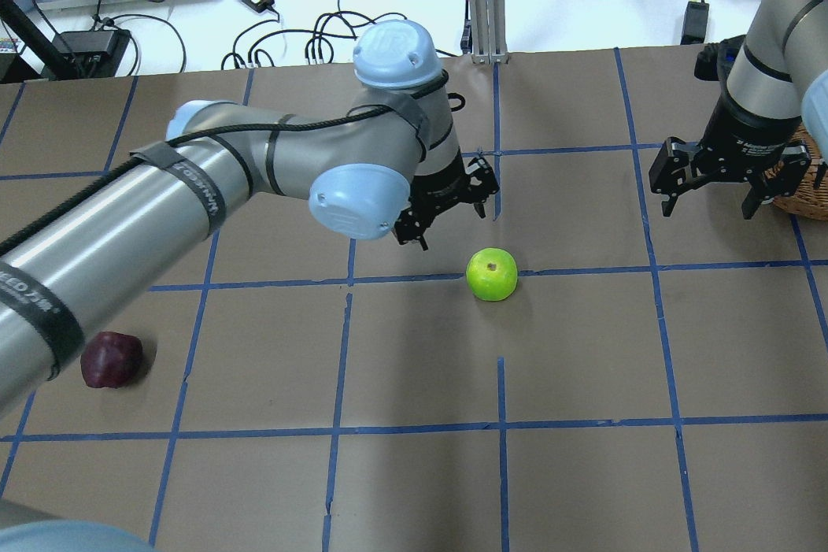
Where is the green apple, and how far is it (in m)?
(492, 274), 0.812 m
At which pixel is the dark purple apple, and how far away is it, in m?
(109, 358), 0.792 m
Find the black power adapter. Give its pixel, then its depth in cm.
(695, 24), 115.5 cm
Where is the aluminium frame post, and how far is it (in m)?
(489, 42), 1.026 m
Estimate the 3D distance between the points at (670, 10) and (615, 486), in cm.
102.1
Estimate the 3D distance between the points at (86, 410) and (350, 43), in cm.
71.9
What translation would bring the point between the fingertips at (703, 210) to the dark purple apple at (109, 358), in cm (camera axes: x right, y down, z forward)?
-79.5, 19.3, 15.3
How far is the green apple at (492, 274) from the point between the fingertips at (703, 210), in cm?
30.7
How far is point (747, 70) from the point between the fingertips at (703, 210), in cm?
21.1
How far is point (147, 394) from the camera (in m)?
0.833
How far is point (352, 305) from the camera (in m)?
0.873
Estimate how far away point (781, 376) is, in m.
0.796
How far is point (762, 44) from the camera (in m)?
0.429
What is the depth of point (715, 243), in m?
0.882
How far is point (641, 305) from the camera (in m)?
0.848
